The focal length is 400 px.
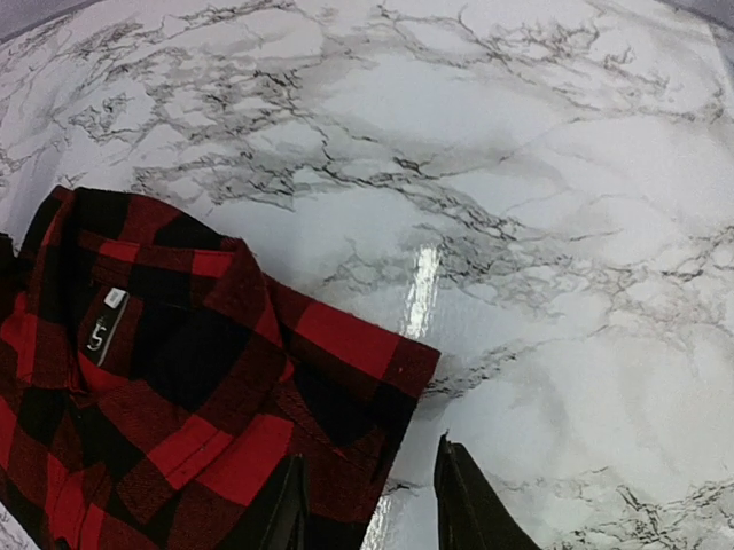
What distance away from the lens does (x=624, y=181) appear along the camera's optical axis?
0.562 feet

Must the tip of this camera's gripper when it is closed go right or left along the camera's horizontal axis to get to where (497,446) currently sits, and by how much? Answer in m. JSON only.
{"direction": "right", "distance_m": 0.061}

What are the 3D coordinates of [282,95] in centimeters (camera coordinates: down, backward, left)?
(-10.3, -21.2, 4.4)

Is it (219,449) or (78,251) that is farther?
(78,251)

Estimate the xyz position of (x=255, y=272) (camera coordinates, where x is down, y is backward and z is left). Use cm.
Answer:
(0.0, -14.7, 3.9)

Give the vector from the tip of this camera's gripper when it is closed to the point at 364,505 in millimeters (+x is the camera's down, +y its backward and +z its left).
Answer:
(42, -46, -2)

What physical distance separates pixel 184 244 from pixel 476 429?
0.487 ft

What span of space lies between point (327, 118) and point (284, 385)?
139mm

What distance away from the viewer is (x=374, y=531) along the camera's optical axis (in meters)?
0.155

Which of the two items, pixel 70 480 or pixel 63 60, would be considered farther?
pixel 63 60

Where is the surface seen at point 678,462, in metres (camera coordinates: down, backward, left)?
(0.096, -0.137, -0.161)

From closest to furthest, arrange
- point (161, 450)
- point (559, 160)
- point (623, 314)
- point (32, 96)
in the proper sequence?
point (161, 450)
point (623, 314)
point (559, 160)
point (32, 96)

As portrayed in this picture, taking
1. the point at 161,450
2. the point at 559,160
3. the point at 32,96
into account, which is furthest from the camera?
the point at 32,96

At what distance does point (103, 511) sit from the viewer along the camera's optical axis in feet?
0.434

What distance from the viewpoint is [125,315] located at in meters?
0.154

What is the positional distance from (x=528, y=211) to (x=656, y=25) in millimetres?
200

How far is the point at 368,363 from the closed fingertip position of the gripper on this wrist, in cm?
6.0

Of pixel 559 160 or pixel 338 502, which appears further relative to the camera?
pixel 559 160

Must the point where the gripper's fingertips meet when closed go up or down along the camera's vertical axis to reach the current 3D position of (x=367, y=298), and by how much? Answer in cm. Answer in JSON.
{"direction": "up", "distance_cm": 4.0}

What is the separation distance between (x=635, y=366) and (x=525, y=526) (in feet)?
0.299

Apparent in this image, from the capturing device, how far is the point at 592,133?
0.179 m

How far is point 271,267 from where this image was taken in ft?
0.623

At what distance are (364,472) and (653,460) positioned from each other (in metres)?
0.142

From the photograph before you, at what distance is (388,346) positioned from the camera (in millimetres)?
153

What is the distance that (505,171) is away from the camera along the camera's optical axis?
182mm

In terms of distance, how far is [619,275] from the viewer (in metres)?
0.163

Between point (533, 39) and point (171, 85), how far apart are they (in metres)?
0.239
